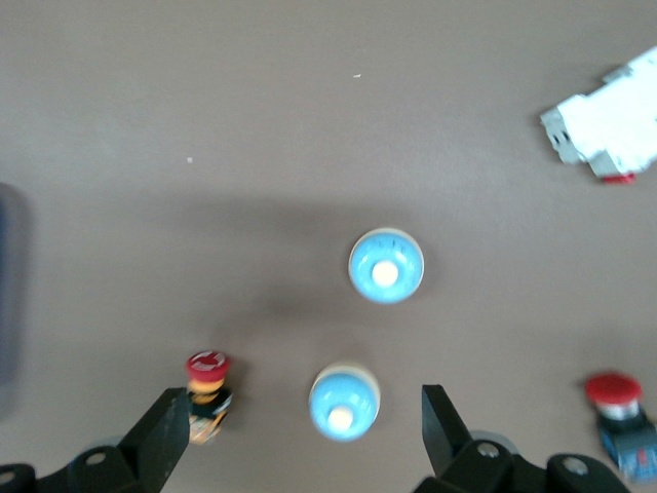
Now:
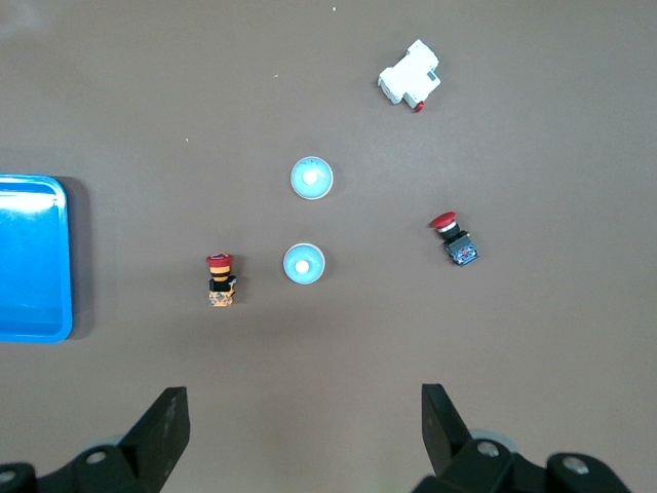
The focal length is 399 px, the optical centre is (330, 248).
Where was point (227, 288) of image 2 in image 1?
[212, 415]
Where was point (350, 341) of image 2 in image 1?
out of view
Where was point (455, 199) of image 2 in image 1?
[639, 354]
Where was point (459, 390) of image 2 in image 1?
out of view
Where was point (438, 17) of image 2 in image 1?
out of view
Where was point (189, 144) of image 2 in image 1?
[193, 167]
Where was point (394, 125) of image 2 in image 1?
[554, 200]
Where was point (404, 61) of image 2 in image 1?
[617, 87]
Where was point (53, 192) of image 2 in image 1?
out of view
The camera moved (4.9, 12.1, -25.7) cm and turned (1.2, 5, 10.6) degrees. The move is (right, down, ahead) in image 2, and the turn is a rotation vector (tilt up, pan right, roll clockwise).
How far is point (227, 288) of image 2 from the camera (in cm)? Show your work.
Same point in image 1: (212, 415)
Lens distortion: small
Without the rotation = (212, 415) rotated by (-1.2, -5, -10.6) degrees = (207, 452)
Disparity in y = 452 - 288 = 164 px
Pixels from centre = 452 - 248 = 204 px
Depth = (focal length × move down - pixels from centre × move ahead) / disparity = (399 × 12.1 - 204 × (-25.7)) / 164 = (4827.9 - (-5242.8)) / 164 = 10070.7 / 164 = 61.4 cm
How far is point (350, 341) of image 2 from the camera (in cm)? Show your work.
Same point in image 1: out of view, so can't triangulate
Depth ≈ 63.9 cm
